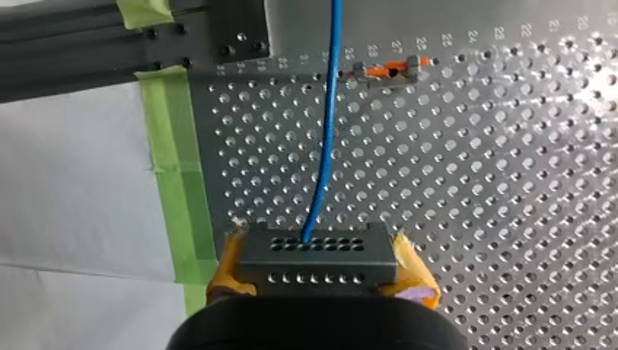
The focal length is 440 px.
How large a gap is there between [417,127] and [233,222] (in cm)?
19.7

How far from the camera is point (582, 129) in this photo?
352 millimetres

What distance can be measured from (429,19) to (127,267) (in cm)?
38.8

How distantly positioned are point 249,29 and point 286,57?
0.130 feet

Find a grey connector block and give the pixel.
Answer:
(317,253)

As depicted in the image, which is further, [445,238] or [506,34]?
[445,238]

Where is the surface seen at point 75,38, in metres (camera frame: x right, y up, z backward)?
(-0.235, 0.148, -0.439)

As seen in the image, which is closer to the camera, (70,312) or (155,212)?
(155,212)

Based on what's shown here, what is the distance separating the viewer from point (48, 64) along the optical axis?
1.483ft

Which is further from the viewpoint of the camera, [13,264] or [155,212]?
[13,264]

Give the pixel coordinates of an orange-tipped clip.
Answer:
(386, 70)

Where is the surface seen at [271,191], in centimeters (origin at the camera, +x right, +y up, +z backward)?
(-3.7, -0.4, -41.9)

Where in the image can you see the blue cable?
[325,146]

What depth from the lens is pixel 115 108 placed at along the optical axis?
0.439 meters

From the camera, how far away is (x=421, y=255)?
40.2 centimetres

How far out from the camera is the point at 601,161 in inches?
13.93

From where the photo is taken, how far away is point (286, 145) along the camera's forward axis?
1.334 ft

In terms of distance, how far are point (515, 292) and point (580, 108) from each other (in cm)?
16.4

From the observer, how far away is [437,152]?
1.244ft

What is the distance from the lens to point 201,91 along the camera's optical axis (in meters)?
0.413
